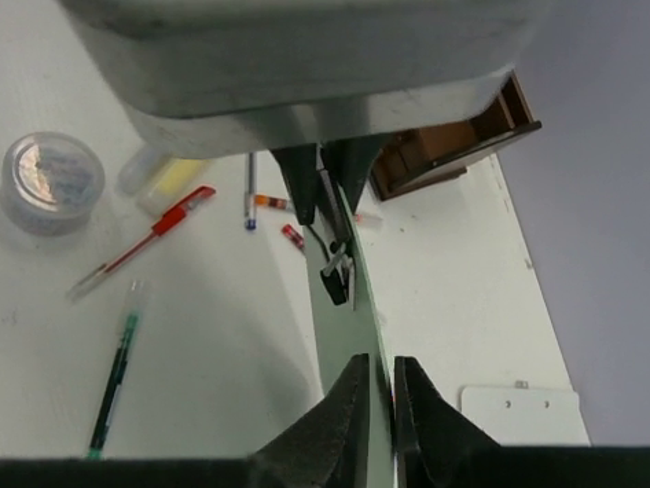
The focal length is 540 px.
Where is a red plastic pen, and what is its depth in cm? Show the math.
Location: (191, 201)
Endpoints: (70, 299), (210, 187)
Span in pixels = √((210 - 70)² + (299 - 187)²) = 179 px
Real span ≈ 14.4 cm
Distance from the camera = focal length · real span / span in pixels = 540 · 14.4 / 179 = 43.4 cm
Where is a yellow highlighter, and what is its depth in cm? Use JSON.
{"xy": [179, 173], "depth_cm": 45.4}
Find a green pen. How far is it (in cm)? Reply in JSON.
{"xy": [133, 311], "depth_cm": 42.1}
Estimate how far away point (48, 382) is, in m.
0.38
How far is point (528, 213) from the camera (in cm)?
72.4
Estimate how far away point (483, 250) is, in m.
0.68
